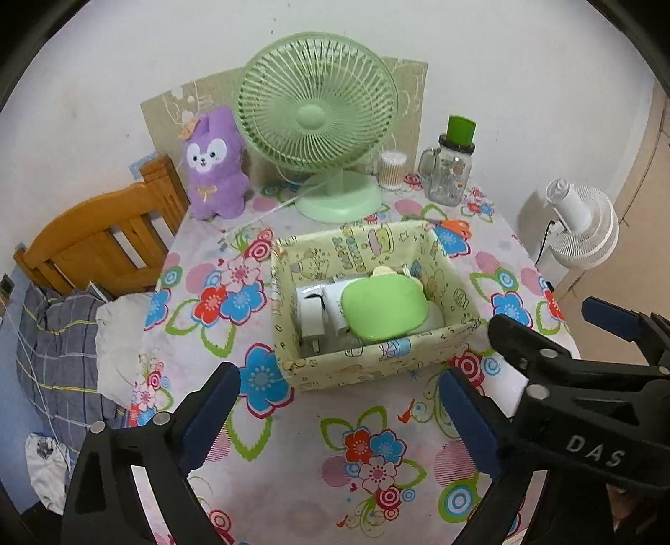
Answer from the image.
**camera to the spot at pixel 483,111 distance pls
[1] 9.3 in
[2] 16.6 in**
[2]

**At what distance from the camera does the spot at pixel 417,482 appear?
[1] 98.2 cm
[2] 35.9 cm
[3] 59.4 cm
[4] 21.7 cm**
[4]

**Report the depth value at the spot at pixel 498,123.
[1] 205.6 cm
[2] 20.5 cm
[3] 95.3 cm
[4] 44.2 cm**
[4]

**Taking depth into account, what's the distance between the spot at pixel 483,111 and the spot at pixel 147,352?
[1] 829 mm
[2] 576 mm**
[1]

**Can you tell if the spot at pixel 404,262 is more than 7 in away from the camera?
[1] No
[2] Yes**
[2]

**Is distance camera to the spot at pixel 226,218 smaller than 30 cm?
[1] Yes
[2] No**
[2]

